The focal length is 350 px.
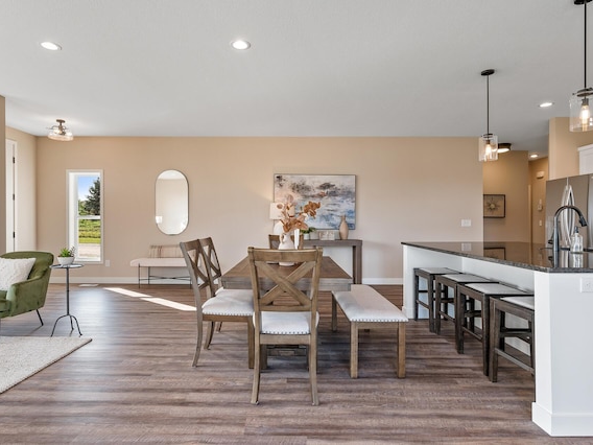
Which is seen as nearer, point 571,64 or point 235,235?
point 571,64

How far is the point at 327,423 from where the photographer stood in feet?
6.37

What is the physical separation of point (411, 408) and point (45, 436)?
6.58 feet

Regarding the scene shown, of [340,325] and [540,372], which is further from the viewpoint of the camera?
[340,325]

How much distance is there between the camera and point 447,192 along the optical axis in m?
6.31

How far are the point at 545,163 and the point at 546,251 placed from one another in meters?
6.98

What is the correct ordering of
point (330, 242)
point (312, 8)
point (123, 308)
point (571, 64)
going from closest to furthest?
point (312, 8)
point (571, 64)
point (123, 308)
point (330, 242)

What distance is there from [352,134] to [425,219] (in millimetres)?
2008

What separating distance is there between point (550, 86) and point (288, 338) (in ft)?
13.1

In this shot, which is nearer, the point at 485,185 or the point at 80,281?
the point at 80,281

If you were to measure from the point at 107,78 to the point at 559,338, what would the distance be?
440cm

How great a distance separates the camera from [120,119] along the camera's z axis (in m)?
5.19

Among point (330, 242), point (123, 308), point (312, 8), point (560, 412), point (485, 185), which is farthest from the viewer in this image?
point (485, 185)

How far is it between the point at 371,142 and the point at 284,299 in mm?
4519

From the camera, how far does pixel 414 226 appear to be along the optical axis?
631 cm

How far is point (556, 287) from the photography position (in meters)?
1.83

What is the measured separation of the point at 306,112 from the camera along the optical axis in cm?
484

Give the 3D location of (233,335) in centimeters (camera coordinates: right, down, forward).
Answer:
(-61, 110, 343)

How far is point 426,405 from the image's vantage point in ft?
6.99

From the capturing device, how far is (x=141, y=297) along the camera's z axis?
5.17m

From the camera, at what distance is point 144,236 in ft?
20.6

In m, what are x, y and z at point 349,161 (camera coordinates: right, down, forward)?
(0.94, -1.08, 6.27)

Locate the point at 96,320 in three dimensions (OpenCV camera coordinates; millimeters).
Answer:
(-2241, 1095, 3972)
